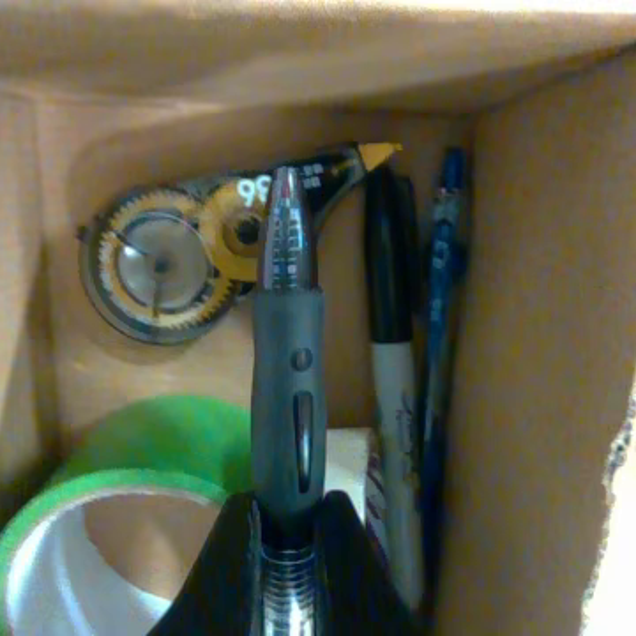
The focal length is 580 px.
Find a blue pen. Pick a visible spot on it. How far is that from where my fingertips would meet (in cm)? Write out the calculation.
Where the fingertips would meet: at (292, 522), depth ≈ 9.5 cm
Blue pen: at (451, 186), depth ≈ 16.5 cm
Forward = object depth − fingertip depth = 16.5 − 9.5 = 7.0 cm
Right of the fingertips ≈ 4.5 cm
Down from the fingertips ≈ -7.2 cm
Distance = √(forward² + right² + down²) = √(7.0² + 4.5² + (-7.2)²) = 11.0 cm
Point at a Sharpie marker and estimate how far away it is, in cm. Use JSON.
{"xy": [386, 232], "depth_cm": 16.9}
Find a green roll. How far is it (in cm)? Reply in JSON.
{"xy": [165, 447], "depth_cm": 16.0}
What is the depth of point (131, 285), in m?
0.176
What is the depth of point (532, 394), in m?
0.117
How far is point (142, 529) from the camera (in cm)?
20.5
